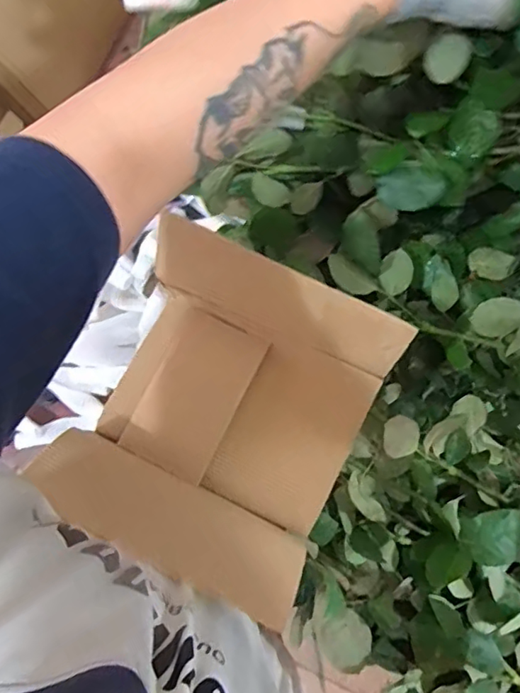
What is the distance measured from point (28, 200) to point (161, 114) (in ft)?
0.300

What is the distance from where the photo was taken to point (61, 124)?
28.0 centimetres

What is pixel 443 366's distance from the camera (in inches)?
23.24

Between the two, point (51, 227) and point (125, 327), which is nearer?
point (51, 227)

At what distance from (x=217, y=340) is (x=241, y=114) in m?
0.220

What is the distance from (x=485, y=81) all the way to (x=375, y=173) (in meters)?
0.105

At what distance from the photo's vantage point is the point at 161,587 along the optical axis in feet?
1.179

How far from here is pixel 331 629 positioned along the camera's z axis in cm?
53.7

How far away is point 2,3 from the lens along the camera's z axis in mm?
589

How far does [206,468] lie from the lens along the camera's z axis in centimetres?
48.2

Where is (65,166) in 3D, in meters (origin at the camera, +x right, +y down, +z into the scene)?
(-0.095, -0.088, 0.268)

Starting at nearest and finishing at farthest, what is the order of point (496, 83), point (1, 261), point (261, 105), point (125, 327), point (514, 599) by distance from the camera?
point (1, 261) < point (261, 105) < point (496, 83) < point (514, 599) < point (125, 327)

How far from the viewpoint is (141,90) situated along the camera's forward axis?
29.4cm

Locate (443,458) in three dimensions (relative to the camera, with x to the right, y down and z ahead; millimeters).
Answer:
(163, 100, 486)

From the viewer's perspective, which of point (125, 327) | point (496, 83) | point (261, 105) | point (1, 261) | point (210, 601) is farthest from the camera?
point (125, 327)

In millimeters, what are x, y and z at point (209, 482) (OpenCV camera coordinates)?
(-45, 120, 483)

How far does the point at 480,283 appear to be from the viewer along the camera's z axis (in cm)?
52.9

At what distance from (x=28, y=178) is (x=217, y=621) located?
0.971ft

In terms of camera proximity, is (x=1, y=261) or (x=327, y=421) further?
(x=327, y=421)

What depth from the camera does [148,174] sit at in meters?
0.299

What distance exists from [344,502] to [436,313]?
7.87 inches

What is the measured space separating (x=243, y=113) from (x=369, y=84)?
0.260m

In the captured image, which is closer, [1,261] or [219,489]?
[1,261]
